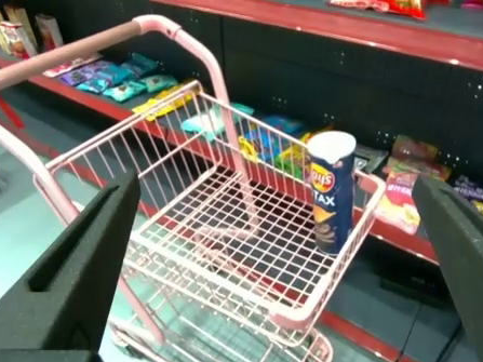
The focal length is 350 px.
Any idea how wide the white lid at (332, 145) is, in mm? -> 67 mm or so.
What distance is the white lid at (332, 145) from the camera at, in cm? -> Looks like 51.0 cm.
